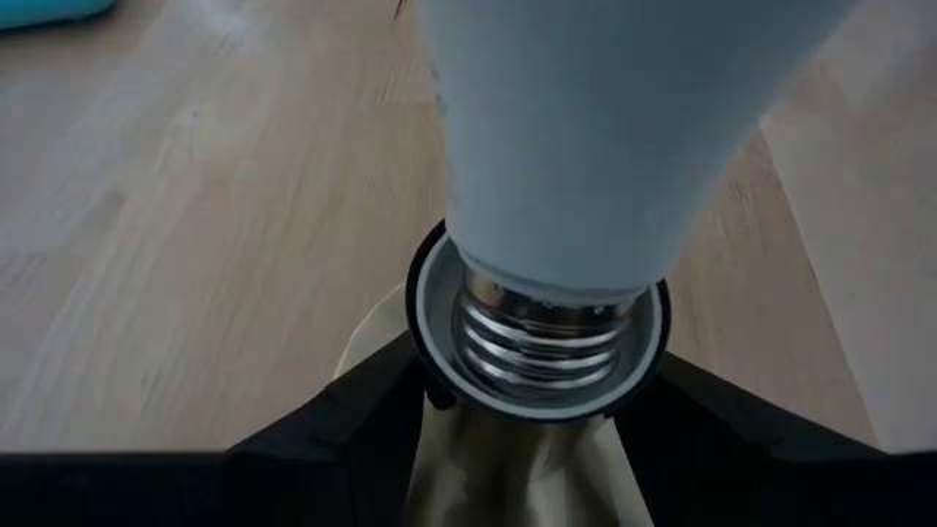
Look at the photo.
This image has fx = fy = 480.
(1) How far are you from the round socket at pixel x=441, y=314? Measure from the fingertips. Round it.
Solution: 3 centimetres, roughly.
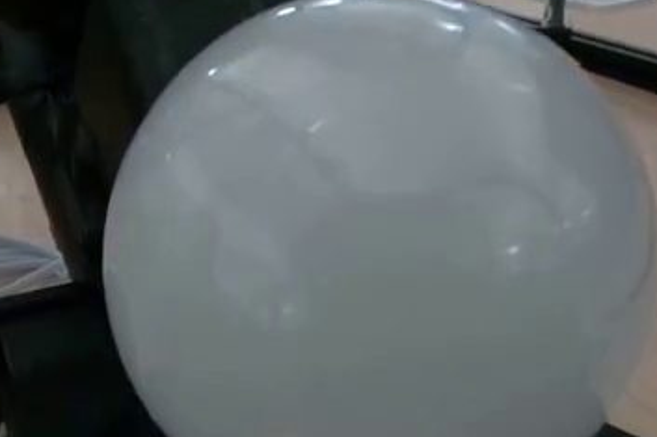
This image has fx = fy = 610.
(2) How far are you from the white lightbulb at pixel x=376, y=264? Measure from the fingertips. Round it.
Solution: 6 centimetres, roughly.
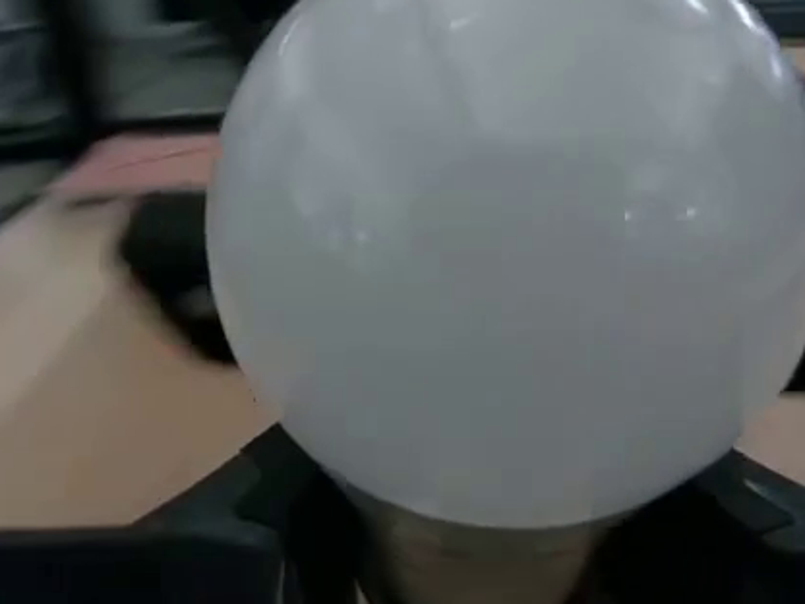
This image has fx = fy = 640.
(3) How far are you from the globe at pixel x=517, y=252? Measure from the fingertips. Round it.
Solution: 6 centimetres, roughly.
